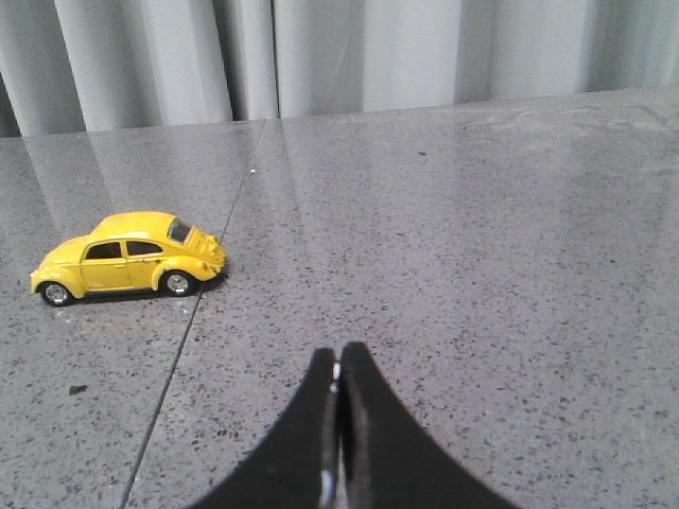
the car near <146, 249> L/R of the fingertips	left
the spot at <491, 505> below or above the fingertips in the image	below
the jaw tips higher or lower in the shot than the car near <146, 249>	lower
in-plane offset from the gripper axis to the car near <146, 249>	left 11.0 centimeters, down 3.5 centimeters
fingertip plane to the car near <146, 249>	17.3 centimeters
